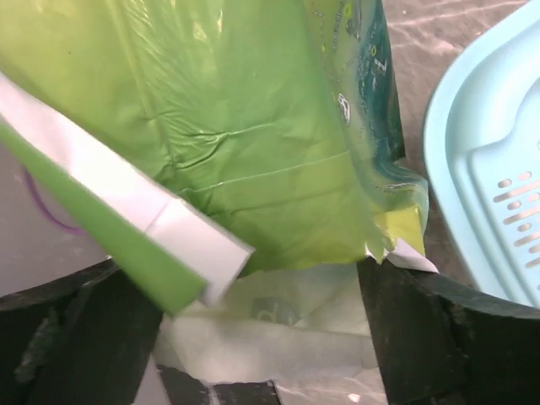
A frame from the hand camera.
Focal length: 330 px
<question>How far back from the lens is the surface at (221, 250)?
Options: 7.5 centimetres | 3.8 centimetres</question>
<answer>7.5 centimetres</answer>
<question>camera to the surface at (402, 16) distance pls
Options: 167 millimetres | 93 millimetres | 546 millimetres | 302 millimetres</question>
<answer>302 millimetres</answer>
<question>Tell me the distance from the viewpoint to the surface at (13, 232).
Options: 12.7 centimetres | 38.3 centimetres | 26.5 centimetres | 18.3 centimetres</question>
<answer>38.3 centimetres</answer>
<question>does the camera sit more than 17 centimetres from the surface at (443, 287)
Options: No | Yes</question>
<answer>No</answer>
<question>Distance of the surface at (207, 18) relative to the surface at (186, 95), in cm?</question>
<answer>1.8 centimetres.</answer>
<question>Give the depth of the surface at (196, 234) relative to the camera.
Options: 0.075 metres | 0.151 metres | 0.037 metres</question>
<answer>0.075 metres</answer>
